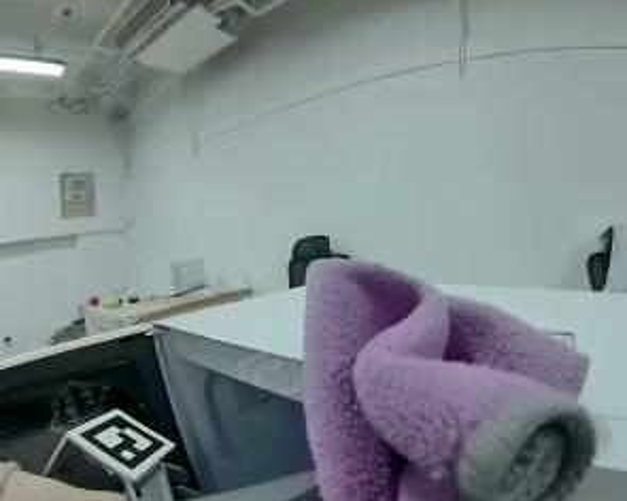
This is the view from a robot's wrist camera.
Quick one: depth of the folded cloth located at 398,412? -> 6.1 centimeters.
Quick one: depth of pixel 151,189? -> 410.7 centimeters.
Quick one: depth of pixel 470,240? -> 172.0 centimeters.
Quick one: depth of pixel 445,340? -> 8.8 centimeters.
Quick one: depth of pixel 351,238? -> 224.2 centimeters.
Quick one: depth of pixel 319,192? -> 241.3 centimeters.
